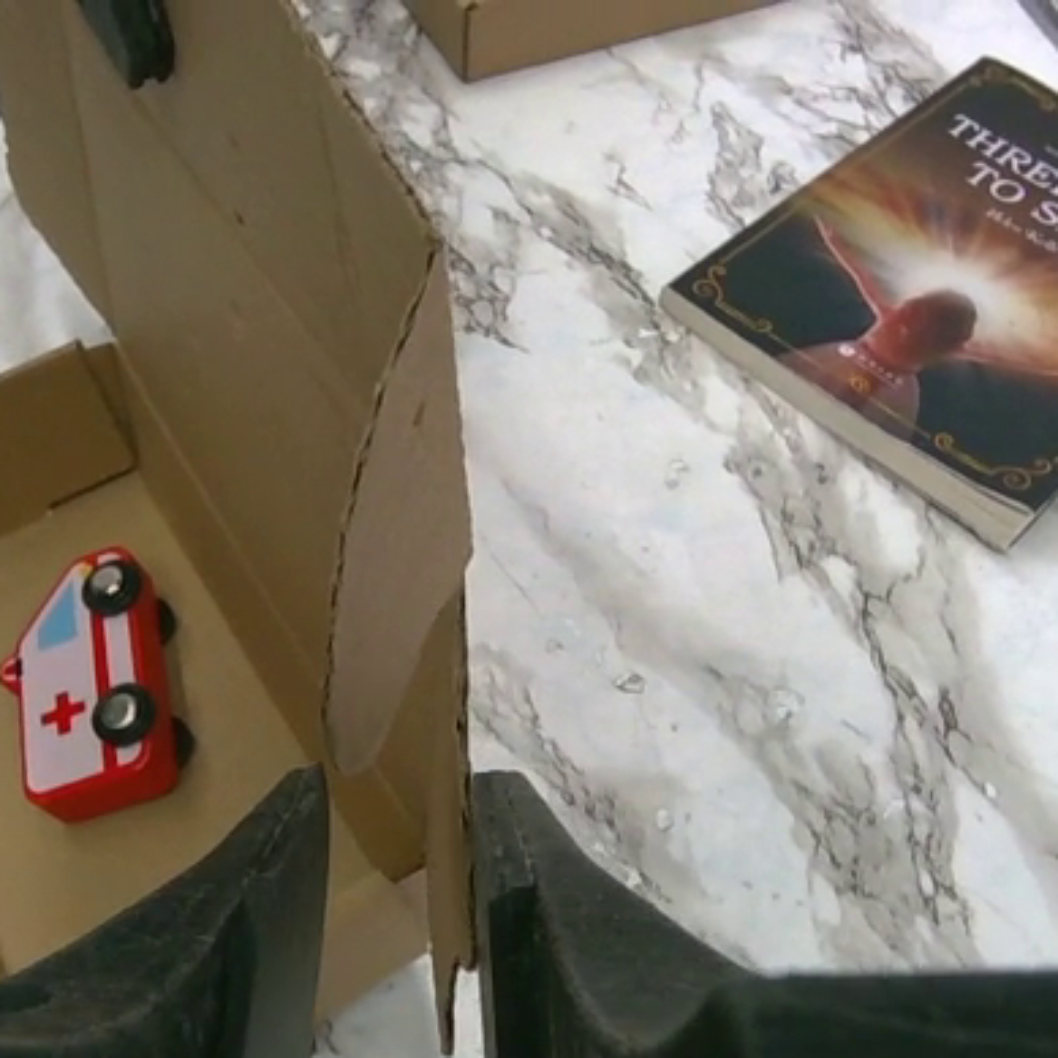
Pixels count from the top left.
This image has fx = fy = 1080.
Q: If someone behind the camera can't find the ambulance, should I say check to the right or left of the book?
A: left
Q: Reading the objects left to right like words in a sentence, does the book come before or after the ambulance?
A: after
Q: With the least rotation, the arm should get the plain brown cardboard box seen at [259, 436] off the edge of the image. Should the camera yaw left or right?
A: right
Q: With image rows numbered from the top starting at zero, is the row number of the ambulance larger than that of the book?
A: yes
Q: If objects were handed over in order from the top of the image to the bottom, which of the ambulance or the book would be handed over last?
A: the ambulance
